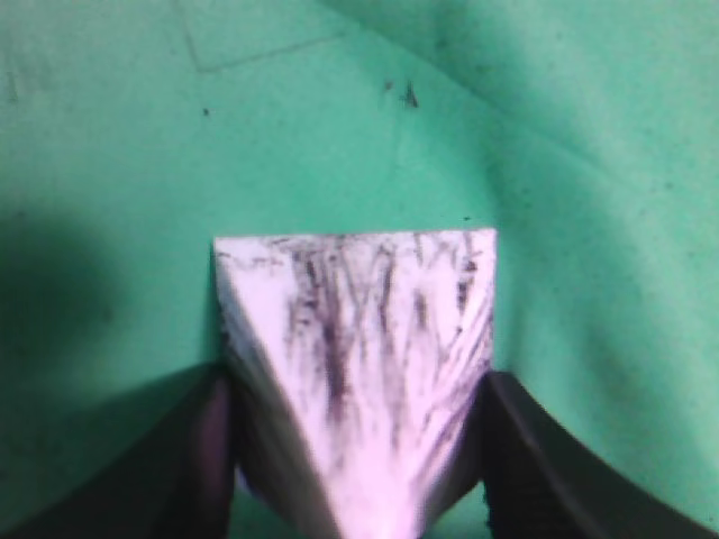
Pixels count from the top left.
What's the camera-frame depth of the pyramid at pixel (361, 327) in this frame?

~10.0 cm.

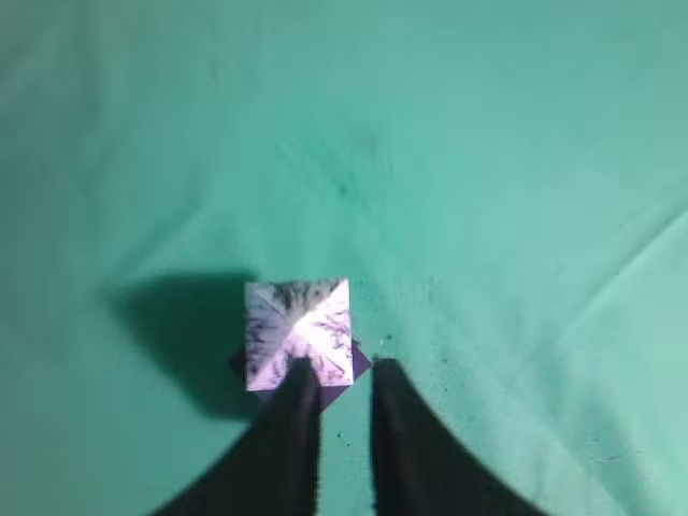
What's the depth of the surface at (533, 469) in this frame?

~38.1 cm.

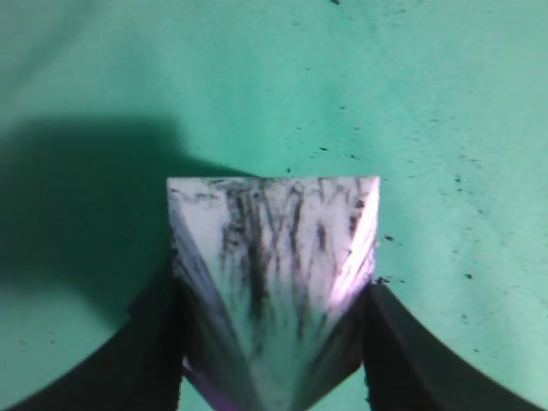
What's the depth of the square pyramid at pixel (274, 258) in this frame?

~11.0 cm.

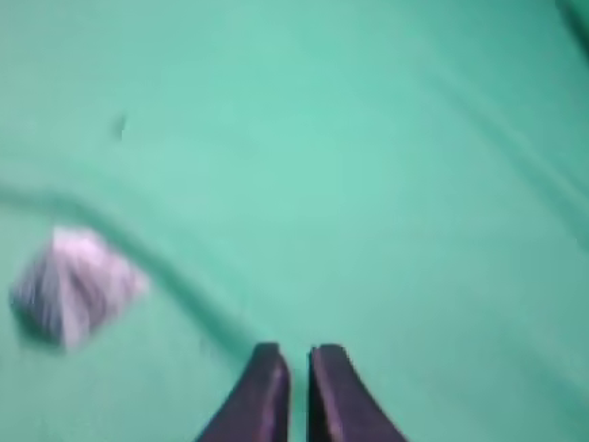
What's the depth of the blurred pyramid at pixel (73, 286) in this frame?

~37.3 cm.

